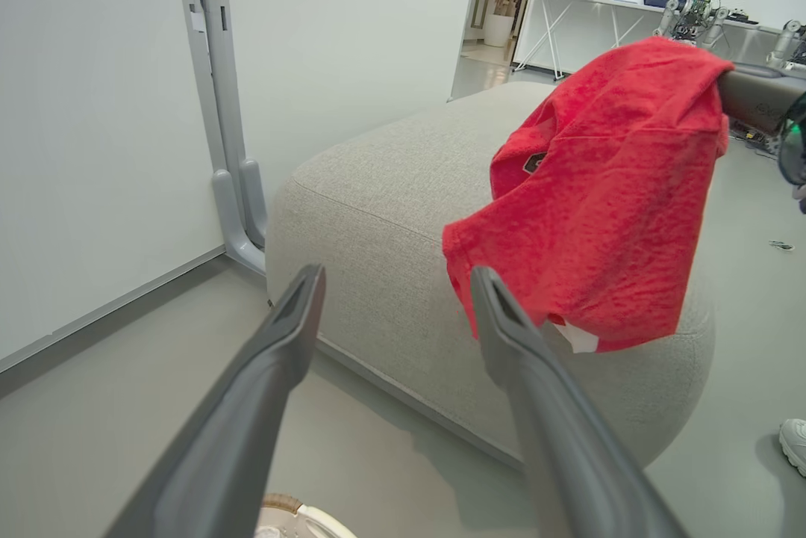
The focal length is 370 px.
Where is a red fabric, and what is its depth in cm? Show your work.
Pixel: (583, 234)
Edges: (549, 318), (625, 46)
Size in pixels = sqrt((625 - 549)**2 + (318 - 46)**2) = 282 px
True size ~ 16.3 cm
Distance = focal length * true size / size in pixels = 370 * 16.3 / 282 = 21.4 cm
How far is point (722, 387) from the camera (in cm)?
68.9
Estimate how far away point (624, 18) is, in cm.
321.9
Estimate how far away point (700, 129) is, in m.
0.170
